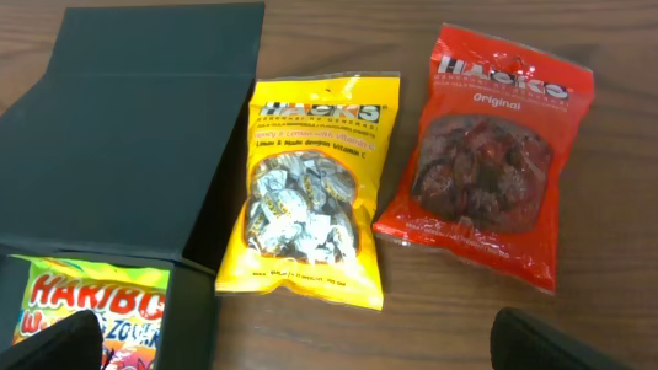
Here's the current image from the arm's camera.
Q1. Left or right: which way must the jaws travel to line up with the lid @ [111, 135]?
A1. left

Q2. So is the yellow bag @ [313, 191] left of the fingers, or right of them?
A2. right

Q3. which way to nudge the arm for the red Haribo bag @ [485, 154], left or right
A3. right

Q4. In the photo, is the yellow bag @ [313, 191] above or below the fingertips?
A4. above

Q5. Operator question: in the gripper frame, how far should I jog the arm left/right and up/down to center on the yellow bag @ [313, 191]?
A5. right: 0.014 meters, down: 0.036 meters

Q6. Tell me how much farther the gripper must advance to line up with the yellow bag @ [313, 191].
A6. 0.168 meters

